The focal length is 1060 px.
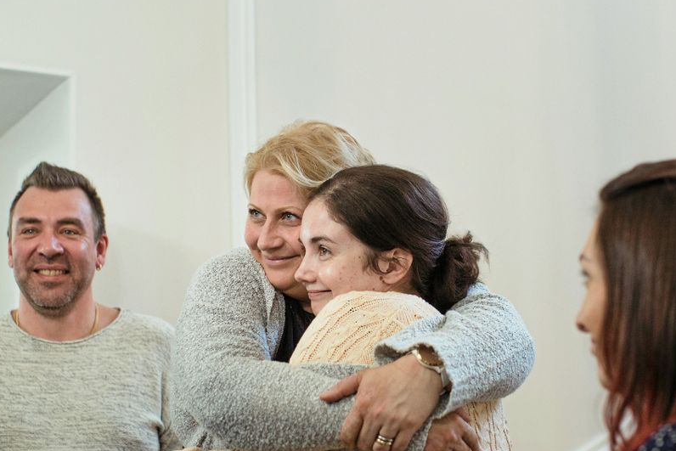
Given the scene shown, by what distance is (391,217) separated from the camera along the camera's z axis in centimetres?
160

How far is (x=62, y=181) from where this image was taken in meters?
2.53

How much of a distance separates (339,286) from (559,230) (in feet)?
4.56

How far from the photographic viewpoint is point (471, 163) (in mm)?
2918

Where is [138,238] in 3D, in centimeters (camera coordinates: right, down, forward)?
(-54, 3, 285)

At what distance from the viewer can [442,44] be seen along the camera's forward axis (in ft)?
9.87

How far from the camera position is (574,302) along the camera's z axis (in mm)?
2819

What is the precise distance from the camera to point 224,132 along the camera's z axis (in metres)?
3.03

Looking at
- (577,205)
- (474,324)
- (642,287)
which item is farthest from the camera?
(577,205)

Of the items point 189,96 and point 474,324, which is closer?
point 474,324

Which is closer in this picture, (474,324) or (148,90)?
(474,324)

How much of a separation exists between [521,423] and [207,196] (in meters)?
1.05

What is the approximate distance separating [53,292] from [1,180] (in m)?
0.87

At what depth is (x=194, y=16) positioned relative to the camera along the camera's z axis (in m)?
3.06

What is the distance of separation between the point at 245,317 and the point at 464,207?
1.34 metres

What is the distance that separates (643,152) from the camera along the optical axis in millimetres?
2827

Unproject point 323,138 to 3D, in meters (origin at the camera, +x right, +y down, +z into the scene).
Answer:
(-0.03, -0.16, 1.90)

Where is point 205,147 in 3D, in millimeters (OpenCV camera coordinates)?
(-374, -221, 2998)

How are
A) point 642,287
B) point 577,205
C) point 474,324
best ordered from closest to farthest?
point 642,287 → point 474,324 → point 577,205

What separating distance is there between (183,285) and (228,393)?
4.77 feet

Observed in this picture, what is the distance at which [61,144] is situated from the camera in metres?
2.86

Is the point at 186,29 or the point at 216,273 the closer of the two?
the point at 216,273

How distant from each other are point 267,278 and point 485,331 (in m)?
0.44
